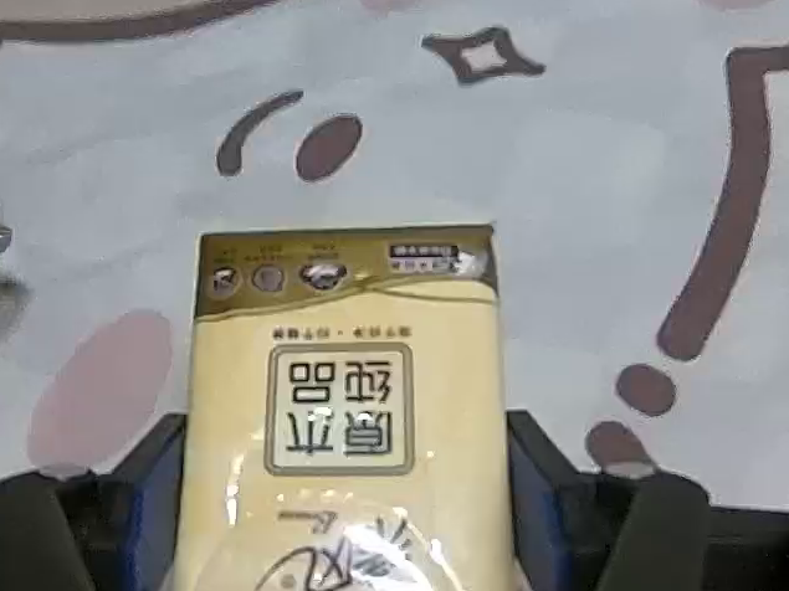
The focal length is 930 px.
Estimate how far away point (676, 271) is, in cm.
22.1
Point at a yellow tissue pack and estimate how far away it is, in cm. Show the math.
Position in the image: (343, 466)
Edges: (185, 449), (506, 442)
Size in pixels = √((506 - 185)² + (449 - 442)²) = 321 px
Actual size ≈ 4.3 cm
Depth = focal length · actual size / size in pixels = 930 · 4.3 / 321 = 12.5 cm
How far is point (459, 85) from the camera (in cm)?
26.5
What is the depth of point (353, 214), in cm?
23.9
